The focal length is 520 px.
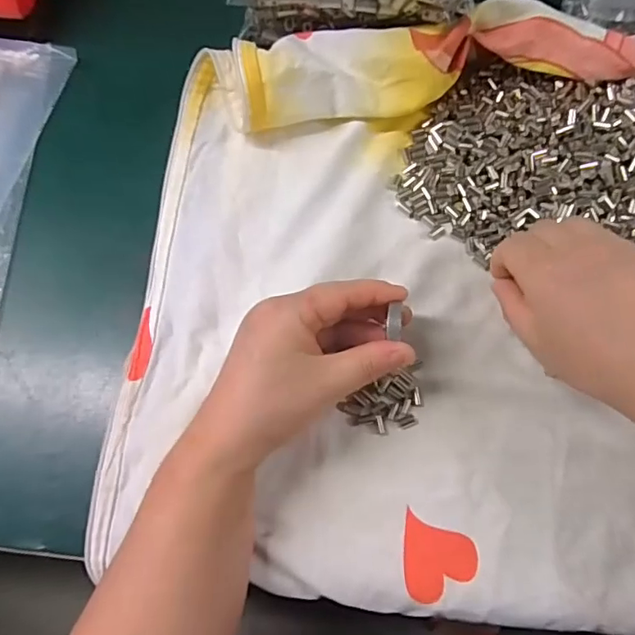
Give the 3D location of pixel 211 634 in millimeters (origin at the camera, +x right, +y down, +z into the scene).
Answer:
(-51, 153, 254)

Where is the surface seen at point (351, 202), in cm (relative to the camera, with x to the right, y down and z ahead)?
(2.4, -8.0, 35.9)

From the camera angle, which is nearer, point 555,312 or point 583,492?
point 555,312

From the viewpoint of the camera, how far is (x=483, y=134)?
1.196 feet

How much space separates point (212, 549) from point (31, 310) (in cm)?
20.1

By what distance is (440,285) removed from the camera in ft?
1.127

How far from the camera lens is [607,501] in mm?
304

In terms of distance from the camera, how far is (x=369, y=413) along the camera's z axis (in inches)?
12.55

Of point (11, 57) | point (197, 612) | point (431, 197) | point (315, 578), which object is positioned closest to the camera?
point (197, 612)

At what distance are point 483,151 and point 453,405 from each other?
17.8 centimetres

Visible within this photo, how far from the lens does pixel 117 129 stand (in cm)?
38.9

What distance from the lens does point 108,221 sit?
0.367 m

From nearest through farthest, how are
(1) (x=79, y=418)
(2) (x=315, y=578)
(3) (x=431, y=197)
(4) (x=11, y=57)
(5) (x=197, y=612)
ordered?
(5) (x=197, y=612) → (2) (x=315, y=578) → (1) (x=79, y=418) → (3) (x=431, y=197) → (4) (x=11, y=57)

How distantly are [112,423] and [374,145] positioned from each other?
0.834 ft

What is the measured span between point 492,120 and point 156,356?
28.0 centimetres

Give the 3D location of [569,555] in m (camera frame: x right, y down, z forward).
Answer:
(0.143, 0.134, 0.293)

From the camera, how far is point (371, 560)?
0.956 ft

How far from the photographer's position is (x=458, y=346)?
0.331 metres

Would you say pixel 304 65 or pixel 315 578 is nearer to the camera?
pixel 315 578

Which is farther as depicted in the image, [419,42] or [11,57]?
[11,57]

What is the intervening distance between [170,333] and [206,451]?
0.104m

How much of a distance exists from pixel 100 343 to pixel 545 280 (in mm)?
270

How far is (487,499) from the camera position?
30.4 centimetres
